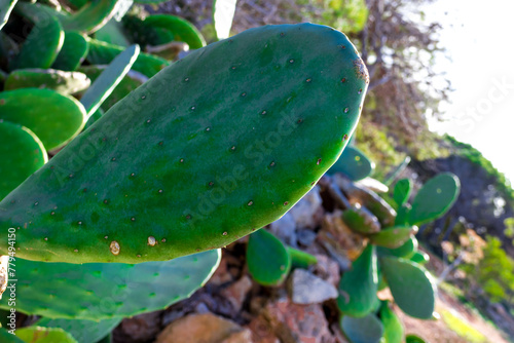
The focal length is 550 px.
measured depth of the rock @ (340, 237) (m): 2.25
estimated 3D distance, the rock @ (340, 237) to the spot at (184, 236) (m): 1.33
the round succulent leaf @ (47, 80) depth estimate (m): 1.51
depth to the spot at (184, 236) (m): 1.02
the spot at (325, 108) camera range (m): 1.01
depth order the spot at (70, 82) vs the spot at (331, 56) - farther: spot at (70, 82)
